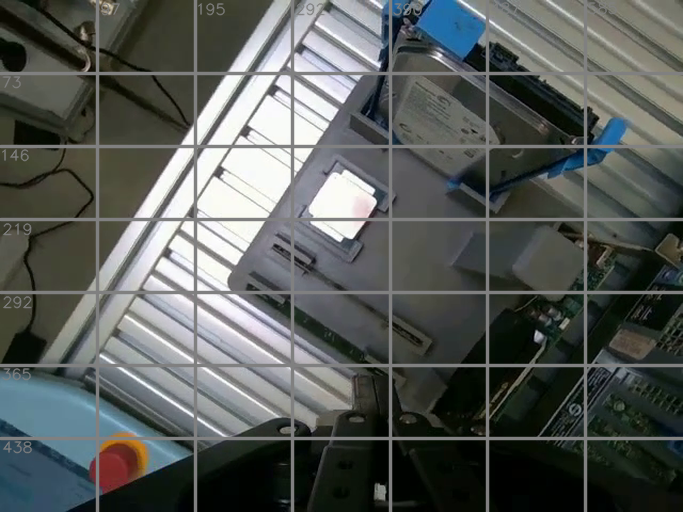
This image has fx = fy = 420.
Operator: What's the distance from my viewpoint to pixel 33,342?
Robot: Around 1212 millimeters
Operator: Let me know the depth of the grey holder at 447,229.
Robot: Around 336 millimeters
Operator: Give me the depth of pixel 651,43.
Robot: Around 335 millimeters
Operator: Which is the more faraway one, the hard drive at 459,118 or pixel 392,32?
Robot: The hard drive at 459,118
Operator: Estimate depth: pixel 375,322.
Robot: Around 339 millimeters
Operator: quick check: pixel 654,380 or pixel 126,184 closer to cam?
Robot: Pixel 654,380
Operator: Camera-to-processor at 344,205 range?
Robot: Around 322 millimeters
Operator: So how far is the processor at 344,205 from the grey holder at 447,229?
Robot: Around 86 millimeters
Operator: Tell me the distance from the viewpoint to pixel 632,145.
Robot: Around 338 millimeters
